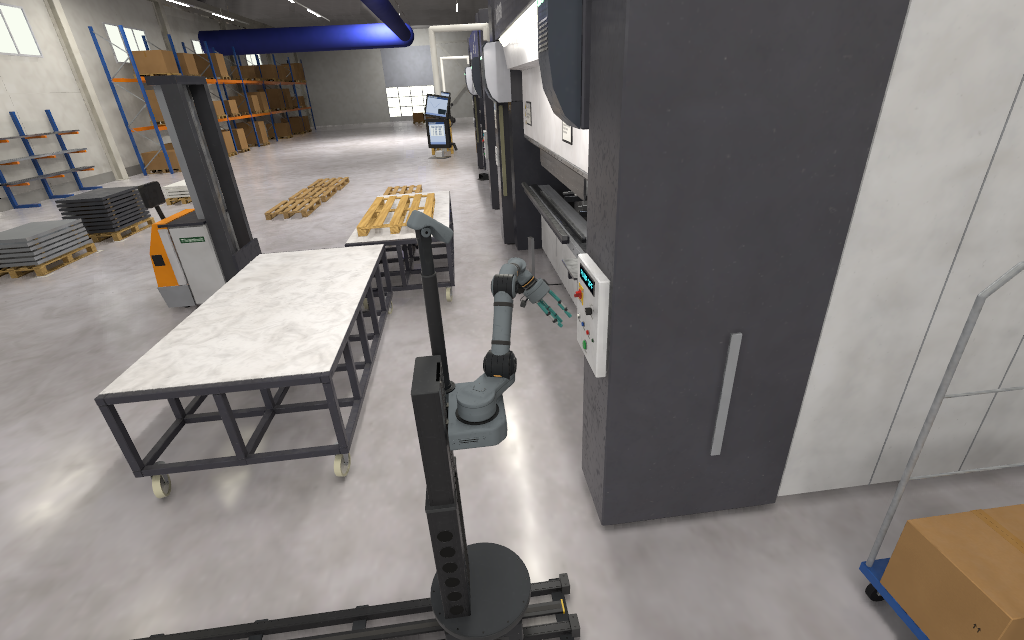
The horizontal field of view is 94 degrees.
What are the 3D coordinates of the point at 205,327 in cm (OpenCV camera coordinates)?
(-213.9, 5.2, 333.3)

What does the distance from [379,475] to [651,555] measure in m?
1.687

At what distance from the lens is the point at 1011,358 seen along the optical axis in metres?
2.414

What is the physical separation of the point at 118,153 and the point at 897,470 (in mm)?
20777

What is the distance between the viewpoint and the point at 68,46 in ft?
46.401

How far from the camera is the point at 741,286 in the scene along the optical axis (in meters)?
2.040

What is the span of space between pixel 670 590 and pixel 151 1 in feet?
84.670

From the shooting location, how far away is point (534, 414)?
139.13 inches

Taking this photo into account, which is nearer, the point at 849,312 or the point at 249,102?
the point at 849,312

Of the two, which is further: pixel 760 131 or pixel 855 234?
pixel 855 234

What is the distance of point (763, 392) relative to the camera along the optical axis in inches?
90.97

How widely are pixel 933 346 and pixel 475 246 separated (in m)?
5.776

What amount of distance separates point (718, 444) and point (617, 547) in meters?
0.751

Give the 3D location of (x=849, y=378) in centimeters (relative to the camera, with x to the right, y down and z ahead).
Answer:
(166.0, 28.8, 234.8)

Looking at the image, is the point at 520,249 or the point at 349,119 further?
the point at 349,119

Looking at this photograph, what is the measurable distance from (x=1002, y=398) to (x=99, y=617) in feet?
15.408

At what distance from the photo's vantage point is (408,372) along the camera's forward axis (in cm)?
414.5

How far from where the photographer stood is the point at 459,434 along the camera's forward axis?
1.583 m

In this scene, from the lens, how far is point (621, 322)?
6.723ft

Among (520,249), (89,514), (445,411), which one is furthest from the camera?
(520,249)

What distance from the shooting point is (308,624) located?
2.179 metres

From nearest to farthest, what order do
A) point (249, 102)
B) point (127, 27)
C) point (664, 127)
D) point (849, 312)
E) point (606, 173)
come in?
point (664, 127)
point (606, 173)
point (849, 312)
point (127, 27)
point (249, 102)

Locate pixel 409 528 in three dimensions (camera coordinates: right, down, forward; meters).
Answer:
(-0.573, 1.165, 2.669)
